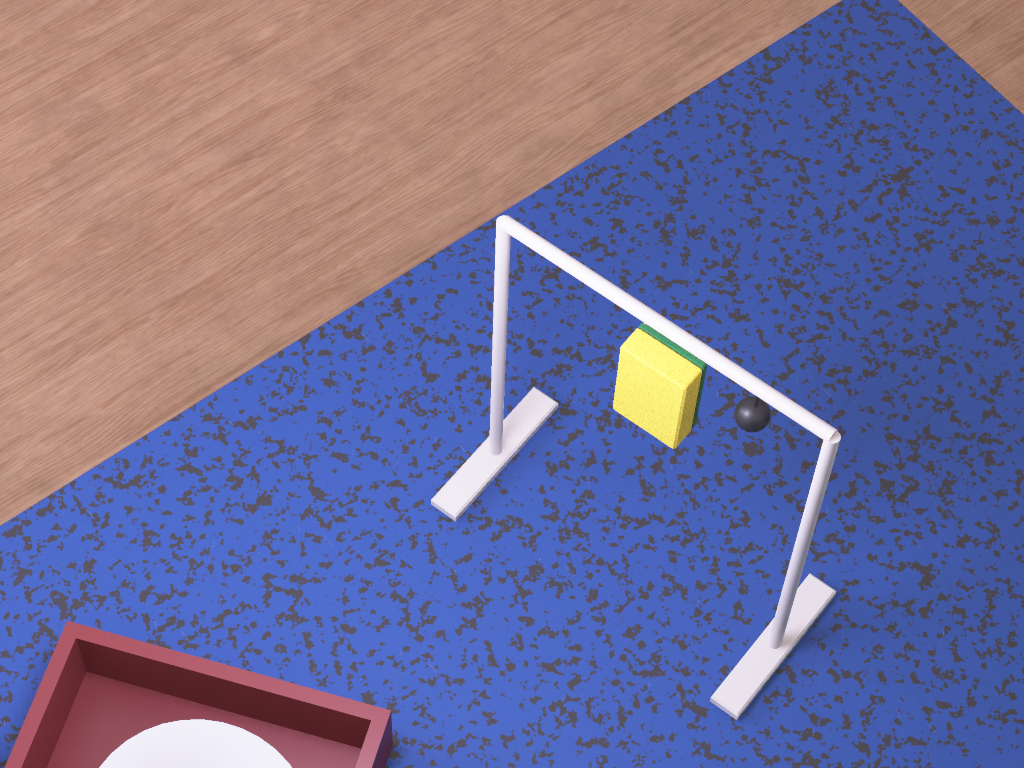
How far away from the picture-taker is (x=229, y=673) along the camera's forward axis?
6.772 feet

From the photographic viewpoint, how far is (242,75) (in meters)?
3.33

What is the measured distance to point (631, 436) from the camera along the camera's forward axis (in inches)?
89.91

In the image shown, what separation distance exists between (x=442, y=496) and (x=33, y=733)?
444 millimetres

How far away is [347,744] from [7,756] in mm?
302

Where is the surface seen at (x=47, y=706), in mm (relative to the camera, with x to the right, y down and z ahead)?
(-402, 279, 2045)

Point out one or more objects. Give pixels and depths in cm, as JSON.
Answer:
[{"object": "sponge", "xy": [659, 385], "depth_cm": 189.3}]

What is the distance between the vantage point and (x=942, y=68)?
2.53 meters

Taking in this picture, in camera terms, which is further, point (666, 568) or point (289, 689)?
point (666, 568)

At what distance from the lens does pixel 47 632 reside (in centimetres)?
216.2

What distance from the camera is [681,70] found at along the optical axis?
3.36m

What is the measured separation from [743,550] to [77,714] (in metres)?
0.63

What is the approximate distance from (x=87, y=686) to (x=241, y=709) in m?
0.14

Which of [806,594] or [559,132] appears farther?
[559,132]

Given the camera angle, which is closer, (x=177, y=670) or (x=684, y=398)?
(x=684, y=398)

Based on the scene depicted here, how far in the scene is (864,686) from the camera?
215.4 centimetres

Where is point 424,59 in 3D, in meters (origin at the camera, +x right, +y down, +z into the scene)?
(-0.124, -0.461, 3.356)

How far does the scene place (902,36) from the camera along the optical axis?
2.55 meters
